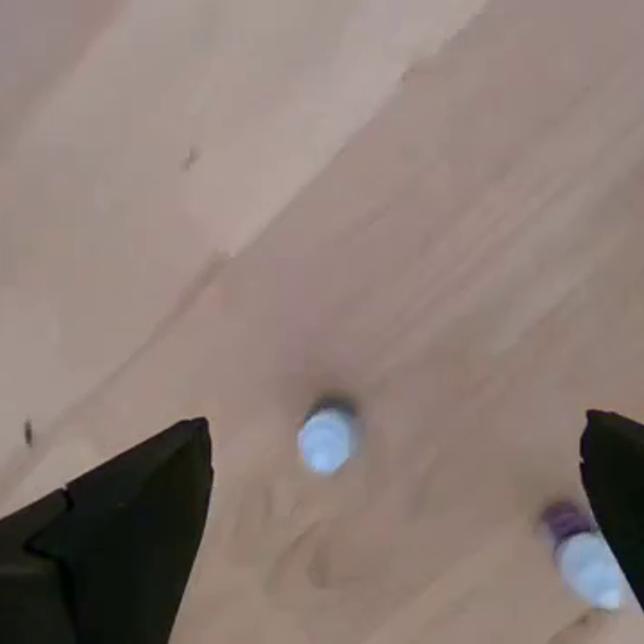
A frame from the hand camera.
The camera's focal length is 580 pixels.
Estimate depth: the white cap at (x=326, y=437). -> Roughly 7.5 inches from the viewpoint.
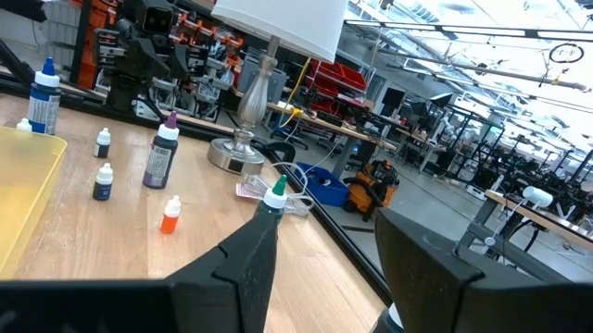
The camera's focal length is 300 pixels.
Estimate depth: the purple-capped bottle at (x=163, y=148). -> Roughly 16.9 inches from the viewpoint.
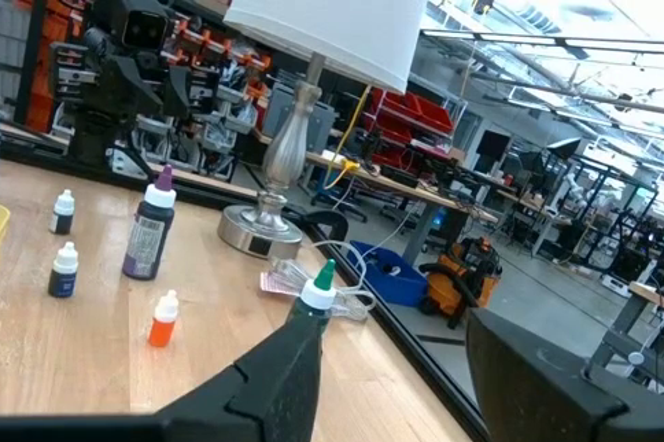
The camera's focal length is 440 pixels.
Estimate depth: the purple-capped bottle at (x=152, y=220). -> Roughly 16.9 inches from the viewpoint.
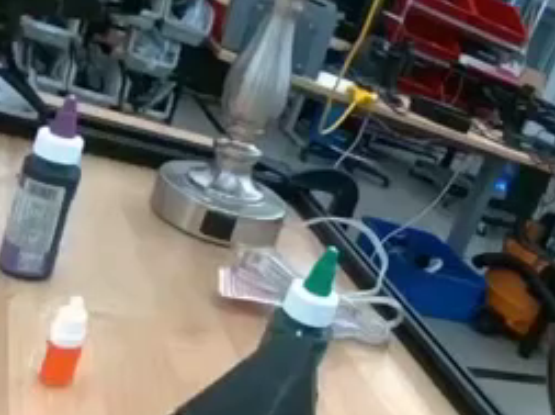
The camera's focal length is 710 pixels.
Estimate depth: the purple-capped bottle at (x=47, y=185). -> Roughly 17.0 inches from the viewpoint.
